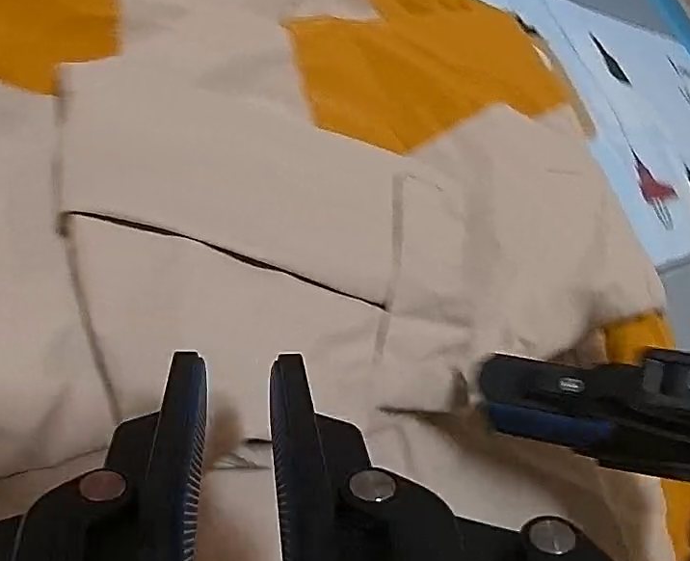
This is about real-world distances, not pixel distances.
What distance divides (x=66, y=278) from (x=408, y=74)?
0.215m

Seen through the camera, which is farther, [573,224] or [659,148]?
[659,148]

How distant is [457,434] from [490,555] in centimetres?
19.8

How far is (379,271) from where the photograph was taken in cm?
24.0

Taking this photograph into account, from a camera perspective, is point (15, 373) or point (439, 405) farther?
point (439, 405)

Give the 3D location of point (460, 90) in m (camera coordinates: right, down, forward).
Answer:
(0.071, -0.111, 0.336)

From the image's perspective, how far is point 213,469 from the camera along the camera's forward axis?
0.206 m

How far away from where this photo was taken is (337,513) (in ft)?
0.269

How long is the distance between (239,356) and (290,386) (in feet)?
0.317

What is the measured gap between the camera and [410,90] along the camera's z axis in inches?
12.30

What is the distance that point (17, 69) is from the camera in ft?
0.683

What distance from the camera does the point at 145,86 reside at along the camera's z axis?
8.95 inches

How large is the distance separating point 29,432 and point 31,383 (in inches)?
0.69

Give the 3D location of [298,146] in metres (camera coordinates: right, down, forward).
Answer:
(-0.019, -0.057, 0.247)

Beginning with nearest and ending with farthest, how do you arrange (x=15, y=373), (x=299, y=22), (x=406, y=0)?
(x=15, y=373)
(x=299, y=22)
(x=406, y=0)

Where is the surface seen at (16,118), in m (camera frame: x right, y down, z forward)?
(-0.131, -0.065, 0.206)

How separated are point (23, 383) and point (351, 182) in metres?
0.154

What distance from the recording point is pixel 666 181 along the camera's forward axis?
0.532 meters

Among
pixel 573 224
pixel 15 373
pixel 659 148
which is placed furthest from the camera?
pixel 659 148

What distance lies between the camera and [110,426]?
0.627 ft

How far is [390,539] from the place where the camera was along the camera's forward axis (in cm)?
7.4

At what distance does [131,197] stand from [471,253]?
15.8cm
